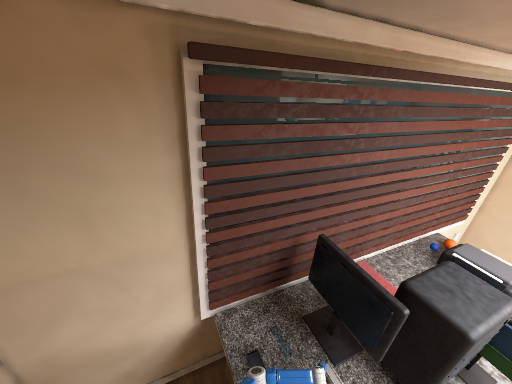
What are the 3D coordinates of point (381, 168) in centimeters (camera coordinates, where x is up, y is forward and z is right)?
(18.4, 175.0, 98.1)

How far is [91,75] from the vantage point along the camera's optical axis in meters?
0.86

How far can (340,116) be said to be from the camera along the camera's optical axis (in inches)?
53.14

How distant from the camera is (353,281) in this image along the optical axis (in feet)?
4.20

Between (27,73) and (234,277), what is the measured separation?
1.45 metres

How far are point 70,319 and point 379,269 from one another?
2.45 meters

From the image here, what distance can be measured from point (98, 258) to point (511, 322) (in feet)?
7.37

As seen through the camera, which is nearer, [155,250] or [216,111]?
[216,111]

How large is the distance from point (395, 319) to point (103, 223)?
4.972 feet

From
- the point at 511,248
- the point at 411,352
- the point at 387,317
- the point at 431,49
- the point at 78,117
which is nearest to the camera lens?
the point at 78,117

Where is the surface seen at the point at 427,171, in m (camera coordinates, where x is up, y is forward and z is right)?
(0.189, 2.067, 1.582)

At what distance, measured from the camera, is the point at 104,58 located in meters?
0.85

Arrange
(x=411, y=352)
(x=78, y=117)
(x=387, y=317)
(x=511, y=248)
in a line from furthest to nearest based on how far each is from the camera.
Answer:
(x=511, y=248)
(x=411, y=352)
(x=387, y=317)
(x=78, y=117)

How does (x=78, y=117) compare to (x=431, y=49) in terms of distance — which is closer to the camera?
(x=78, y=117)

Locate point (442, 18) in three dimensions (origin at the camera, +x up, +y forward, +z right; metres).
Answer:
(0.881, 1.138, 0.947)

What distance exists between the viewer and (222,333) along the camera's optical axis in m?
1.55

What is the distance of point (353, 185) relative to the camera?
1696 millimetres

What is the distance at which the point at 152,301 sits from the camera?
4.847 feet

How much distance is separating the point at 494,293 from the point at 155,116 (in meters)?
1.97

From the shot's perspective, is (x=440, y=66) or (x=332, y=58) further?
(x=440, y=66)

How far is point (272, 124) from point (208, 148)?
361 millimetres

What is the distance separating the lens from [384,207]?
6.649ft

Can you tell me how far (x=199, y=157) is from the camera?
1.12 meters
